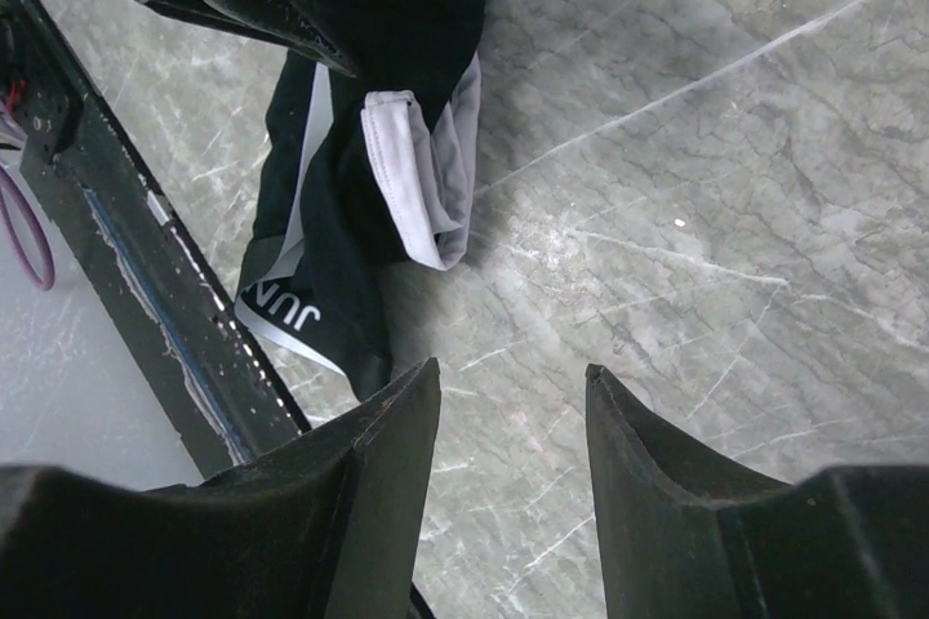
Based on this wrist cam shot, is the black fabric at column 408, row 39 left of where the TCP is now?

Yes.

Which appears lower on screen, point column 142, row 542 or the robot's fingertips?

Point column 142, row 542.

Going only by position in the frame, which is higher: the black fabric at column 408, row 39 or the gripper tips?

The black fabric at column 408, row 39.

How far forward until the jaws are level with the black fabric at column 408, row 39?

Roughly 15.7 cm.

